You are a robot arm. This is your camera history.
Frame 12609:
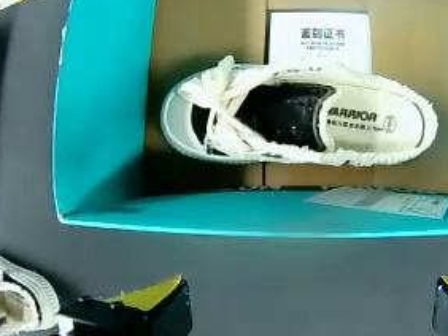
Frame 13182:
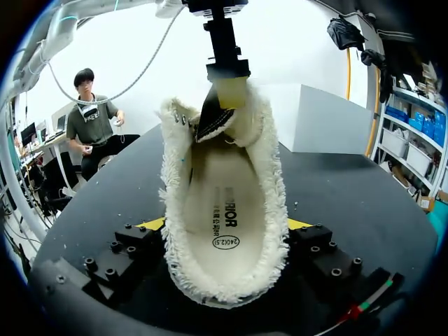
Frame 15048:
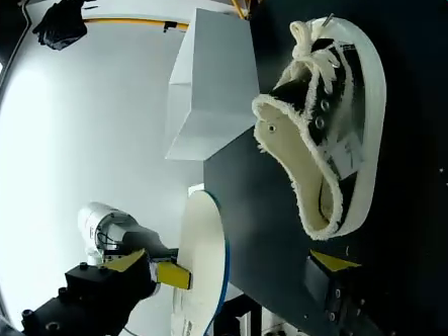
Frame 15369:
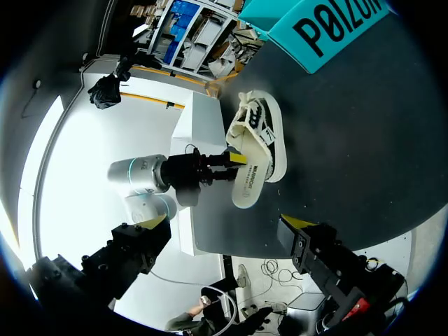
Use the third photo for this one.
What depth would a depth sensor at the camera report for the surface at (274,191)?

0.361 metres.

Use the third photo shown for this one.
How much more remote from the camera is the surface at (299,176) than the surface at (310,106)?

0.074 metres.

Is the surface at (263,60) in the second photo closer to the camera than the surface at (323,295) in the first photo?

No.

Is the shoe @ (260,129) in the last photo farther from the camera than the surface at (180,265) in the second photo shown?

Yes.

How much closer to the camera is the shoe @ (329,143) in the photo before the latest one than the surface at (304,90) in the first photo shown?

0.113 metres.

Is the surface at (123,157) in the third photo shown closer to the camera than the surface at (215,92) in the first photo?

No.

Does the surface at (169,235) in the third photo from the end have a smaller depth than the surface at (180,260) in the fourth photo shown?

Yes.

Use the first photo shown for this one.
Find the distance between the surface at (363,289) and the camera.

0.325 metres.

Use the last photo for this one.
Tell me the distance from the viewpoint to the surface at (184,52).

1.583 metres.

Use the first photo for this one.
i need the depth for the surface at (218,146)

0.292 metres.

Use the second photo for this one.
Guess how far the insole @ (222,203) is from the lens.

0.112 metres.

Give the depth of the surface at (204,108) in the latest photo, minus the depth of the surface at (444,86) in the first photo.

0.295 metres.

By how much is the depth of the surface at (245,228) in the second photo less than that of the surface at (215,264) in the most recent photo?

1.493 metres.

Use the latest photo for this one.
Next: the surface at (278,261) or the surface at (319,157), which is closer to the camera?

The surface at (319,157).

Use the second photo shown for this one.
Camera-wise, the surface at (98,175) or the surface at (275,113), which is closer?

The surface at (98,175).

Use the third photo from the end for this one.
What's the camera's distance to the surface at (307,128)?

0.258 metres.

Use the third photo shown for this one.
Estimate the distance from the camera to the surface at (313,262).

0.089 metres.

